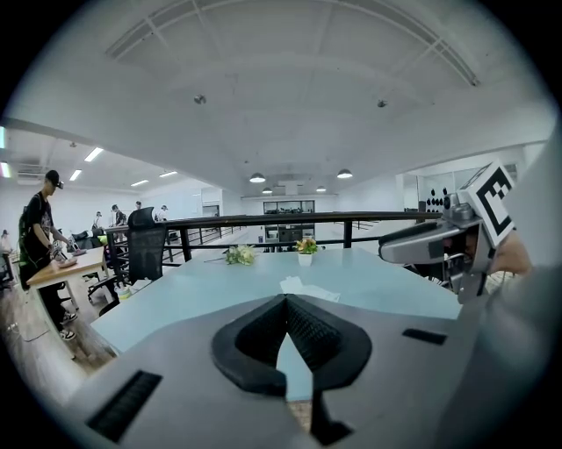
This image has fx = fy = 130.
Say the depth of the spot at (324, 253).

0.82m

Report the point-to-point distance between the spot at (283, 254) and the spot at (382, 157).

4.76m

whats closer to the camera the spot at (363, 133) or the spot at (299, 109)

the spot at (299, 109)

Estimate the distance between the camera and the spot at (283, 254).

0.85m

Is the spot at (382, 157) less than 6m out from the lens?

yes

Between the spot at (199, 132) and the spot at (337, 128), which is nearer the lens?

the spot at (199, 132)

